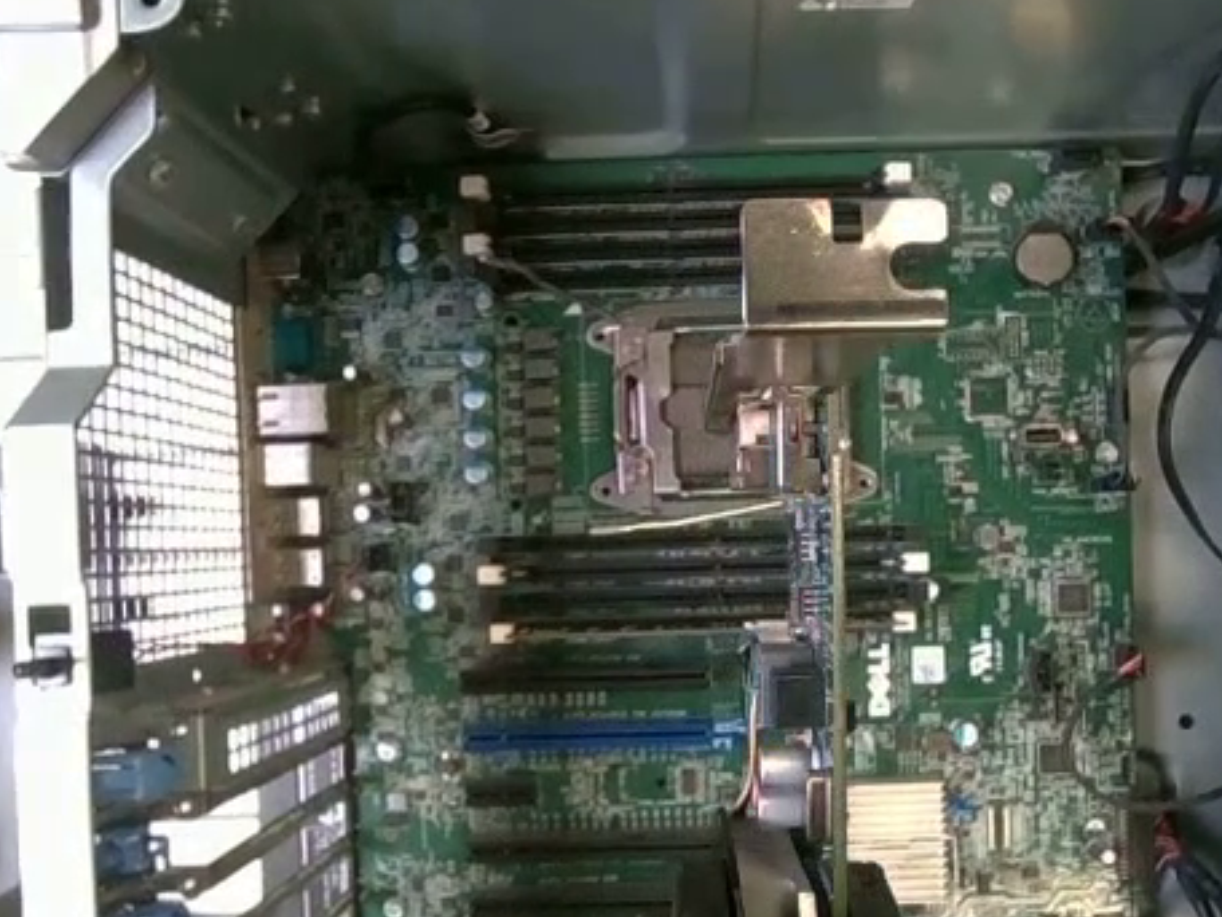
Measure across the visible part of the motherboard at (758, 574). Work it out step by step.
True span ~ 28.9 cm
Endpoints: (322, 583), (1129, 567)
Span in pixels = sqrt((1129 - 322)**2 + (583 - 567)**2) = 807 px
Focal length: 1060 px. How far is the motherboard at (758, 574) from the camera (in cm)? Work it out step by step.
Distance = focal length * true span / span in pixels = 1060 * 28.9 / 807 = 38.0 cm
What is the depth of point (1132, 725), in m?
0.382
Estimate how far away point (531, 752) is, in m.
0.383
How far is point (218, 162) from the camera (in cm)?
28.5
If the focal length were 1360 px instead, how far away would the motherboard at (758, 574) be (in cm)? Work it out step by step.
Distance = focal length * true span / span in pixels = 1360 * 28.9 / 807 = 48.7 cm
